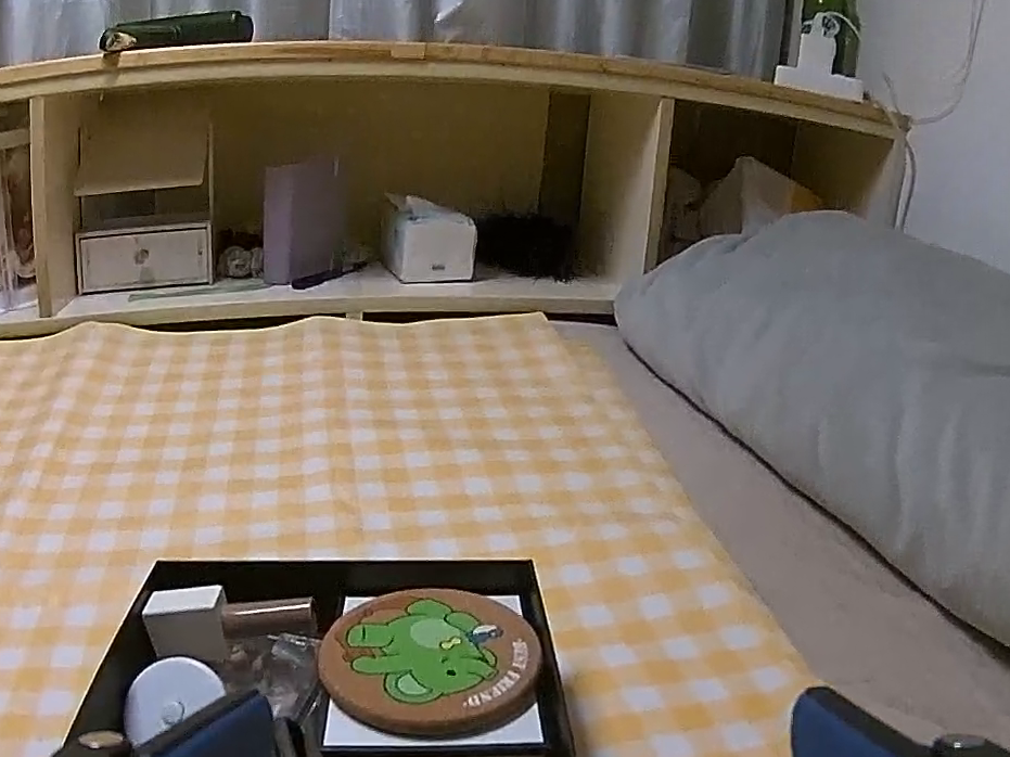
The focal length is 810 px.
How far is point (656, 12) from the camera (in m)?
1.034
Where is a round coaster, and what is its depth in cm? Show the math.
Pixel: (431, 659)
Edge pixels: (318, 663), (542, 663)
Span in pixels = 542 - 318 = 224 px
Real span ≈ 9.7 cm
Distance = focal length · real span / span in pixels = 810 · 9.7 / 224 = 35.1 cm
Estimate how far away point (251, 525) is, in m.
0.524
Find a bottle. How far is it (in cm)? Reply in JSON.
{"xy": [827, 1], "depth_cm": 93.2}
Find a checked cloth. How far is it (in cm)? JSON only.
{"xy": [195, 436], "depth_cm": 62.0}
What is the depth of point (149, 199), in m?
0.856
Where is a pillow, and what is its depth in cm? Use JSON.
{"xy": [1009, 415], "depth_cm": 48.3}
